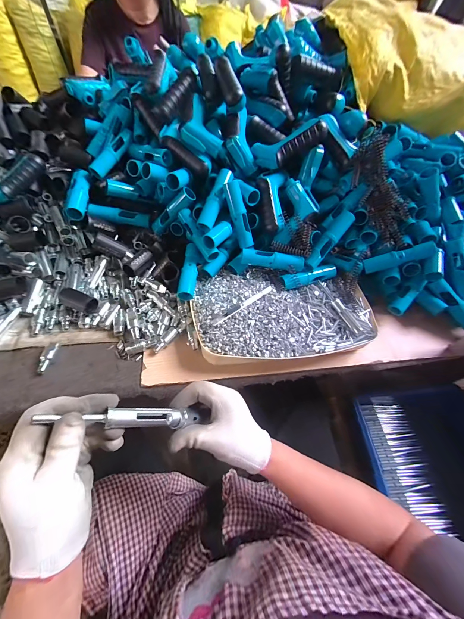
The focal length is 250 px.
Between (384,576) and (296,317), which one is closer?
(384,576)

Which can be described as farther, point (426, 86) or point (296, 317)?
point (426, 86)

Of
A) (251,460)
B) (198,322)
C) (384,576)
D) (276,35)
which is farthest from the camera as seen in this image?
(276,35)

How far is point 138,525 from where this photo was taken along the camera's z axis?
1.290ft

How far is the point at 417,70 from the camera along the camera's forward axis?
0.487m

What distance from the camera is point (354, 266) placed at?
50.4 centimetres

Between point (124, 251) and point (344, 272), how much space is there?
0.462 m

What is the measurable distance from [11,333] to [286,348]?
0.499m

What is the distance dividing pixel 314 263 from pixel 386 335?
0.214m

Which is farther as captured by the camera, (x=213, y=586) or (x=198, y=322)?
(x=198, y=322)

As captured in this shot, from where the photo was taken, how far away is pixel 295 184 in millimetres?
476

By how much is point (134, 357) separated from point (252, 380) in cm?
21.3

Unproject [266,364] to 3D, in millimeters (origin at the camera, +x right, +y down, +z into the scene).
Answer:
(67, 106, 473)

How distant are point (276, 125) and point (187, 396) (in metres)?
0.538

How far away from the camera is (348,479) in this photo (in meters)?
0.327

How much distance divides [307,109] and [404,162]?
10.02 inches

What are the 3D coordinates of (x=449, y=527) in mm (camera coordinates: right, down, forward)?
(476, 477, 538)

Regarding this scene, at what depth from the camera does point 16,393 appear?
386 millimetres

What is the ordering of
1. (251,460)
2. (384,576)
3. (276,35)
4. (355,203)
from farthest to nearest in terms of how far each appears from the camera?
(276,35) > (355,203) > (251,460) > (384,576)

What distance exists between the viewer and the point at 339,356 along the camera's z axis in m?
0.479

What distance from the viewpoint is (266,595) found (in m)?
0.190

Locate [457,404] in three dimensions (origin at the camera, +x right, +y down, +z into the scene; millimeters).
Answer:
(590, 249, 643)

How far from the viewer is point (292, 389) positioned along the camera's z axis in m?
0.616
